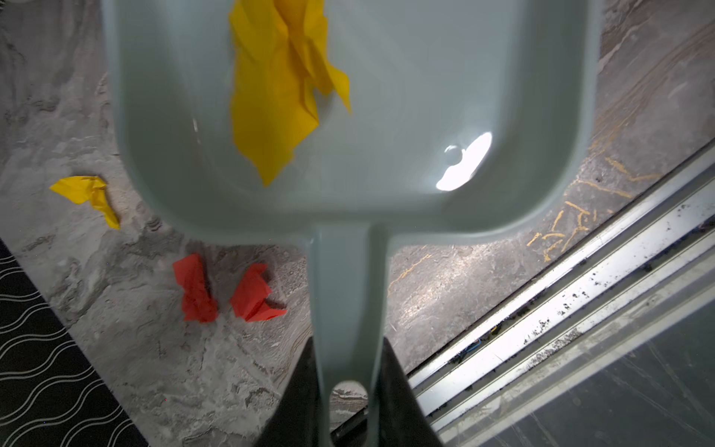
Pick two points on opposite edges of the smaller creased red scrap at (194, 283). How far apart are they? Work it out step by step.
Actual size ~ 8.4 cm
Opposite edges: (188, 256), (203, 322)
Apparent size = sqrt((203 - 188)**2 + (322 - 256)**2) = 68 px
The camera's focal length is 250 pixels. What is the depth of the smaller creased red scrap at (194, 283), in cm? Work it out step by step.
Depth = focal length * actual size / apparent size = 250 * 8.4 / 68 = 30.9 cm
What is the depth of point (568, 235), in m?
0.220
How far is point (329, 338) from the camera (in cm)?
7.2
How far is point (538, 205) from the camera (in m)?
0.060
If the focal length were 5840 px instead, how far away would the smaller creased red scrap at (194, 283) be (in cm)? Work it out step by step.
Depth = focal length * actual size / apparent size = 5840 * 8.4 / 68 = 721.4 cm
